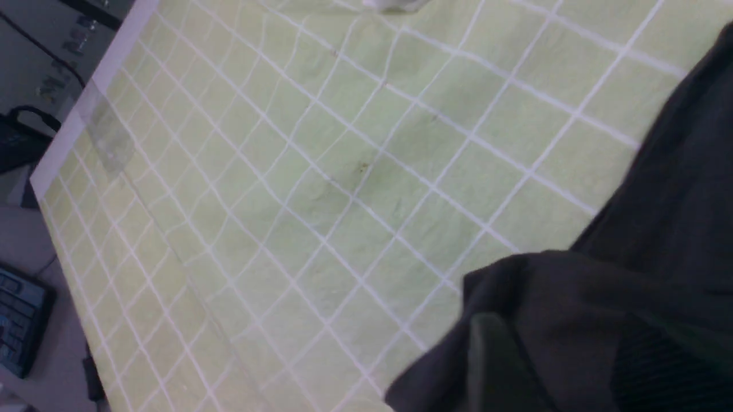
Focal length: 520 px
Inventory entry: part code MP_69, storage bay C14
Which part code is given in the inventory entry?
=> The part code in the entry is MP_69.
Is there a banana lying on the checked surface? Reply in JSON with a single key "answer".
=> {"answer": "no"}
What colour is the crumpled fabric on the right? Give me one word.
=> Black
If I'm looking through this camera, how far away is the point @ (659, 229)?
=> About 24.8 centimeters.
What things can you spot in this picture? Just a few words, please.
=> Checked cloth, dark fabric, part of a keyboard, cables
